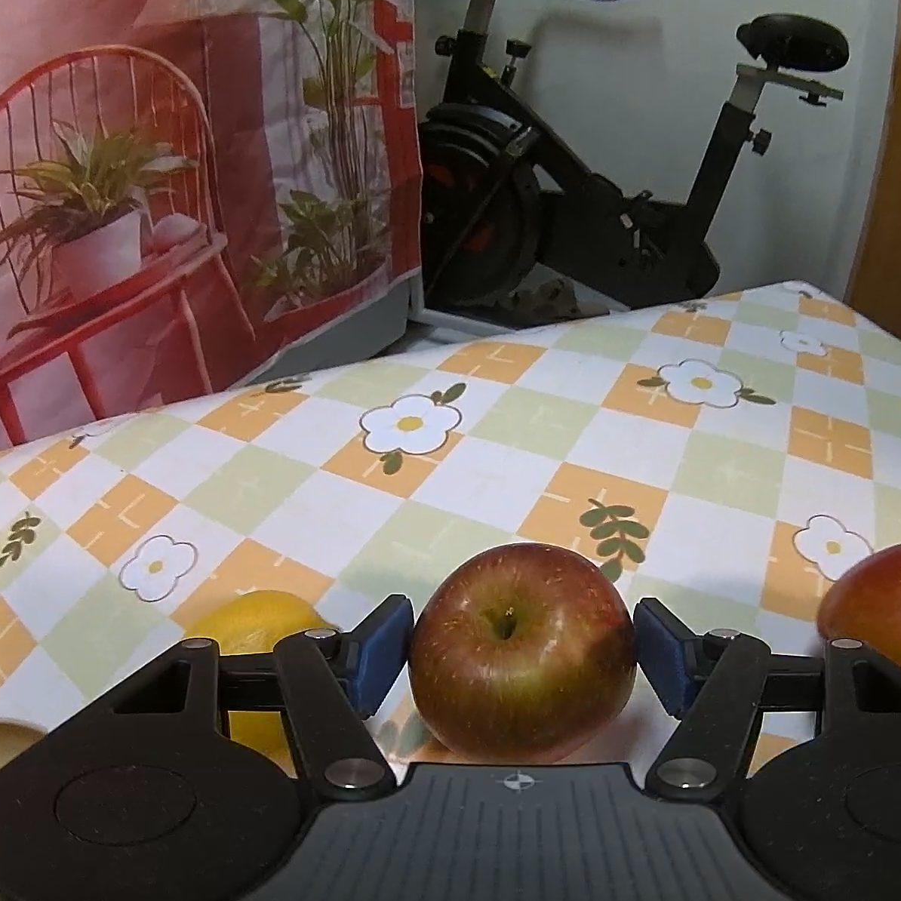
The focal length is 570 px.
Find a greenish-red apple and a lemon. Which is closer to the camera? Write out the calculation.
Greenish-red apple: pixel (524, 655), depth ≈ 12.6 cm
Lemon: pixel (260, 621), depth ≈ 14.8 cm
Compare the depths: 12.6 < 14.8
Closer: greenish-red apple
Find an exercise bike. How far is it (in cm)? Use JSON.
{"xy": [607, 191], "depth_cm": 86.8}
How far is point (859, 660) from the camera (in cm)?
8.0
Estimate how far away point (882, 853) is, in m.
0.040
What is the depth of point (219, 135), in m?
0.626
